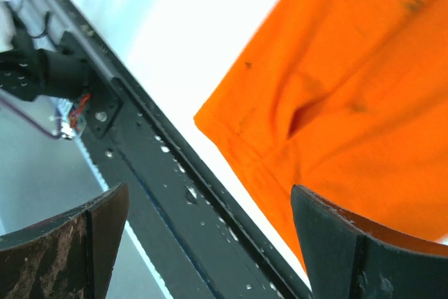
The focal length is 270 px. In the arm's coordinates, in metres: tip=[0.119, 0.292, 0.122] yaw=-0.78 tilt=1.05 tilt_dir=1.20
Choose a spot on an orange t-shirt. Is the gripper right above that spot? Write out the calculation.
Orange t-shirt: at (340, 113)
Going straight down, the gripper lands at: (281, 181)
Error right in the image: about 0.051 m
Error up in the image: about 0.056 m
Image right, in the arm's axes = (cos(yaw), sin(yaw)) = (cos(-0.78), sin(-0.78)) = (0.711, -0.703)
Image up, in the arm's axes = (-sin(yaw), cos(yaw)) = (0.703, 0.711)
Move = error right * image right + error up * image up = 0.051 * (0.711, -0.703) + 0.056 * (0.703, 0.711) = (0.076, 0.004) m
Target = tip + move = (0.119, 0.292) + (0.076, 0.004) = (0.195, 0.296) m
Distance to move = sqrt(0.076^2 + 0.004^2) = 0.076 m
Lined up (within 0.02 m)? 0.076 >= 0.02, so no
